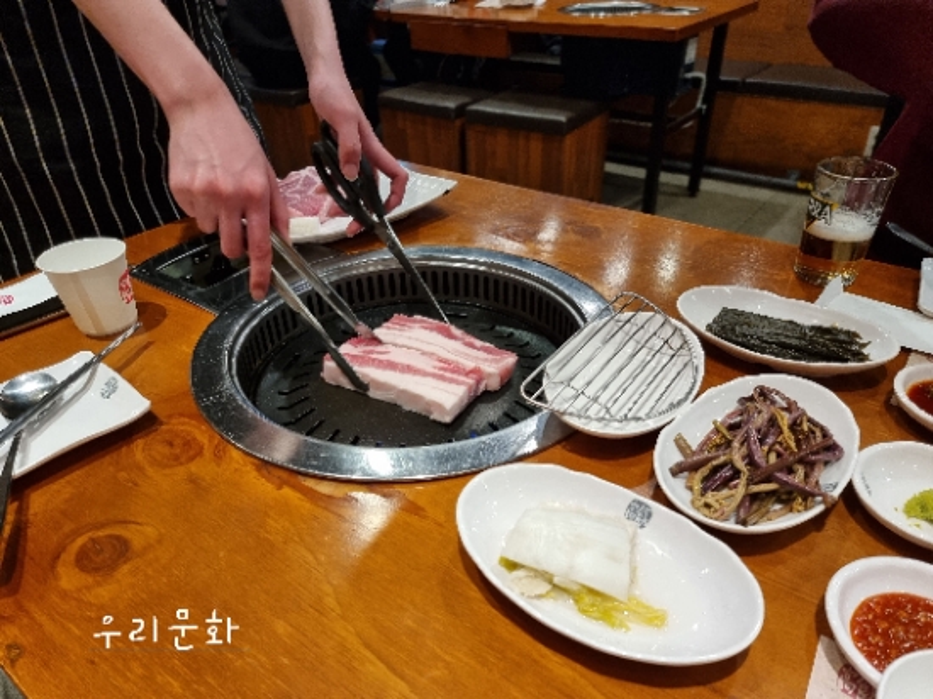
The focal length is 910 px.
Query: Judging true size rather than image size, which is larger, the stainless steel grill ring or the clear drinking glass at (x=842, y=218)?
Result: The bigger one is the stainless steel grill ring.
Query: Could you tell me the width of the stir-fried vegetable side dish at (x=759, y=460)?
Result: About 0.101 metres.
Query: I need the width of the clear drinking glass at (x=842, y=218).
Result: Best guess: 0.062 metres.
Query: How big is the white rectangular dish at (x=660, y=565) along its longest side?
Result: Probably 0.196 metres.
Query: How broad is the pork belly slice at (x=407, y=377)?
Result: 0.047 metres or so.
